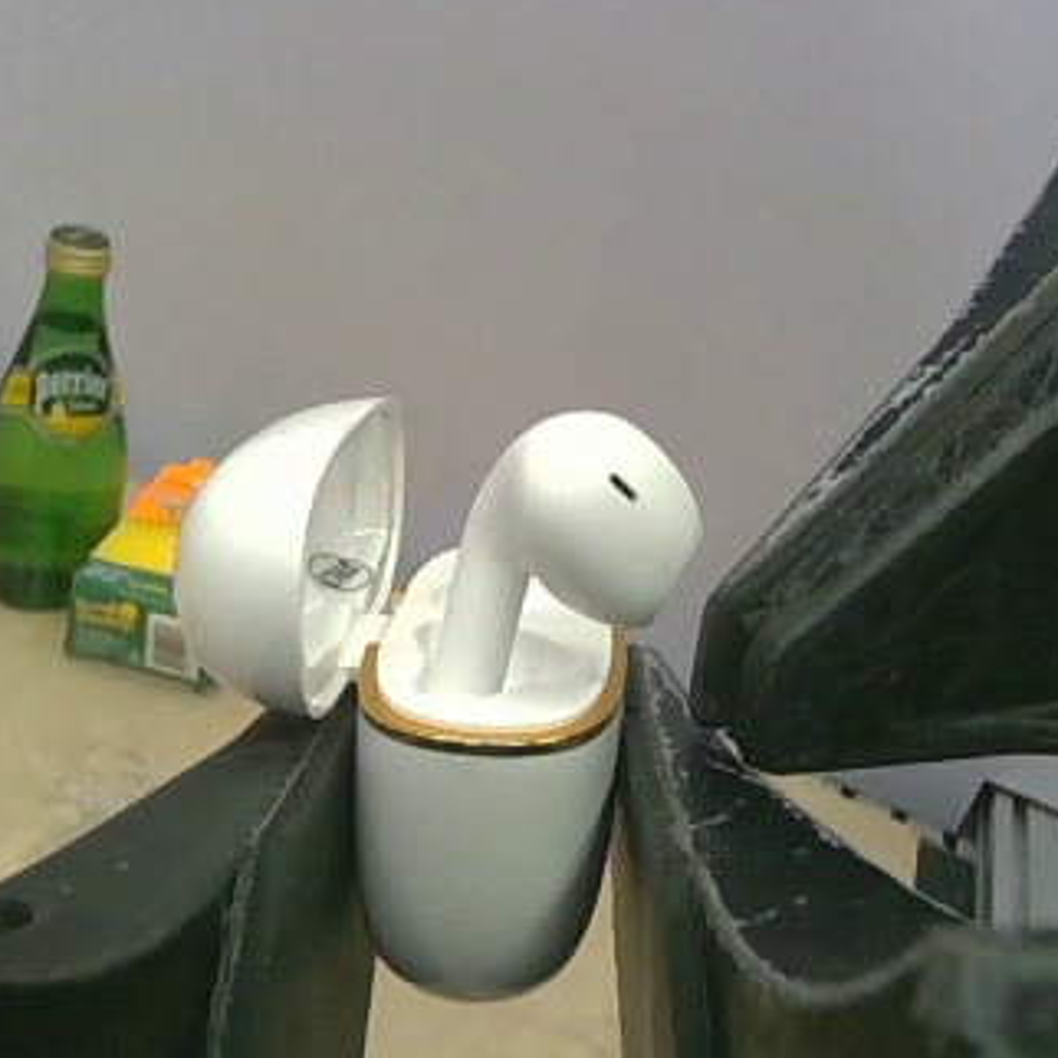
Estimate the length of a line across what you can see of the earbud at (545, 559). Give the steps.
Real size: about 1.7 cm
Edges: (466, 538), (668, 594)
Size in pixels = sqrt((668 - 466)^2 + (594 - 538)^2) = 210 px
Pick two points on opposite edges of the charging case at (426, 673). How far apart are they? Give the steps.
Real size: about 5.2 cm
Edges: (273, 424), (583, 928)
Size in pixels = sqrt((583 - 273)^2 + (928 - 424)^2) = 592 px
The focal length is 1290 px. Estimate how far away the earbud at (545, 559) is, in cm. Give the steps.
Distance from the camera = focal length * real size / size in pixels = 1290 * 1.7 / 210 = 10.4 cm
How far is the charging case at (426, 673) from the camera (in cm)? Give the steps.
Distance from the camera = focal length * real size / size in pixels = 1290 * 5.2 / 592 = 11.3 cm
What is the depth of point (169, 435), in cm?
78.7
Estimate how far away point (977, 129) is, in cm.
58.3
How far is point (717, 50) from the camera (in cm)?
60.7
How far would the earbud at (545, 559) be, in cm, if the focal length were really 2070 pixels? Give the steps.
Distance from the camera = focal length * real size / size in pixels = 2070 * 1.7 / 210 = 16.8 cm
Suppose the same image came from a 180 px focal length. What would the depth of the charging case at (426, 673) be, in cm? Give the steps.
Distance from the camera = focal length * real size / size in pixels = 180 * 5.2 / 592 = 1.6 cm
